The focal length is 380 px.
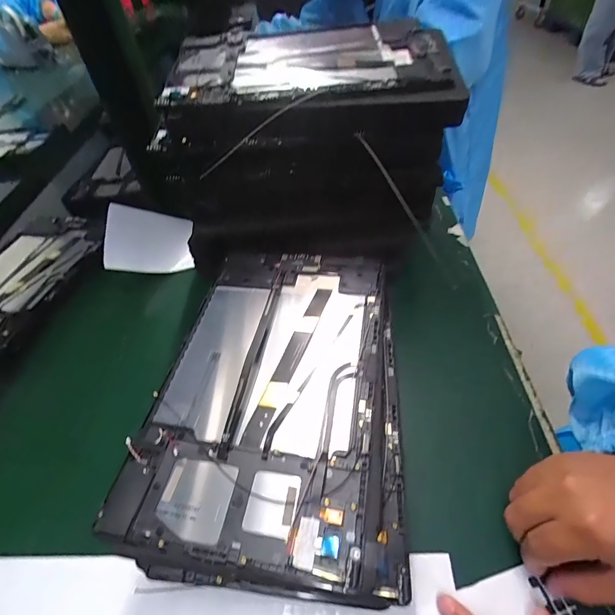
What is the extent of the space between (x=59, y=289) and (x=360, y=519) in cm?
42.6

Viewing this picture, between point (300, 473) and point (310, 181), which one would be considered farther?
point (310, 181)

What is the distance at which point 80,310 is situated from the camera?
43.9cm

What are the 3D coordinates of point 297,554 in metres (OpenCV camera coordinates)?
(-0.005, 0.127, 0.192)

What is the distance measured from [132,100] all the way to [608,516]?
489 mm

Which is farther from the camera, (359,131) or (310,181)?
(310,181)

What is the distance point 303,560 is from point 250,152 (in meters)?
0.293

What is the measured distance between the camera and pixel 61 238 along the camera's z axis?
1.728 ft

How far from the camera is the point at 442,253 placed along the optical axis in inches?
17.12

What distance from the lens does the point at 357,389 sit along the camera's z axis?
9.85 inches

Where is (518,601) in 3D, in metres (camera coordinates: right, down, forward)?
(0.131, 0.183, 0.233)

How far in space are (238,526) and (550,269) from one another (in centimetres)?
154.6

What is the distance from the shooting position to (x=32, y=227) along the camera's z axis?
21.59 inches

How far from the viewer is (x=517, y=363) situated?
1.124 feet

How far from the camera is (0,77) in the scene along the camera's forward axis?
1298mm

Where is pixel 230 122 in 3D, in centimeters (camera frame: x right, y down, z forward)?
(-6.3, -15.1, 30.6)

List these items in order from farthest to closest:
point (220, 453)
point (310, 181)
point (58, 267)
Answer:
1. point (58, 267)
2. point (310, 181)
3. point (220, 453)

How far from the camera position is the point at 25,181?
0.762 m

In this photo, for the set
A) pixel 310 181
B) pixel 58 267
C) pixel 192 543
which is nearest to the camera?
pixel 192 543

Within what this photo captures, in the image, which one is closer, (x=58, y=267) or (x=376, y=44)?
(x=376, y=44)

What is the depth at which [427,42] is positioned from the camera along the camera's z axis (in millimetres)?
328

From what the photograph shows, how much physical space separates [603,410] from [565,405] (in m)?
1.269

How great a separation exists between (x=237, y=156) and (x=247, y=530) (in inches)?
10.96
